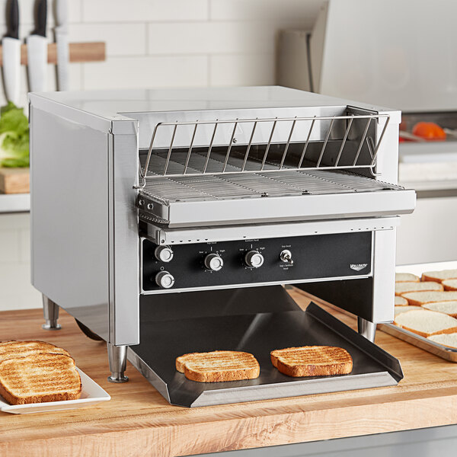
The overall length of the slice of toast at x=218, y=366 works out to 0.12 m.
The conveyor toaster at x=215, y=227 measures 0.46 m across.
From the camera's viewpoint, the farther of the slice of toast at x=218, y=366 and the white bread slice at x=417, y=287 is the white bread slice.
